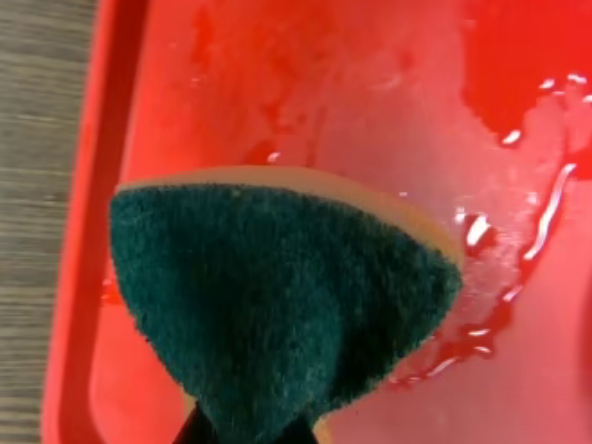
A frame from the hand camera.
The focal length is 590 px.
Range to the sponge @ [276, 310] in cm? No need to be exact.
It's 8 cm away.
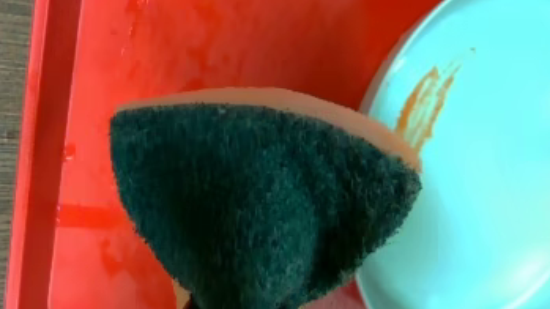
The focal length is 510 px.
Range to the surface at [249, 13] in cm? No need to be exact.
It's 18 cm away.
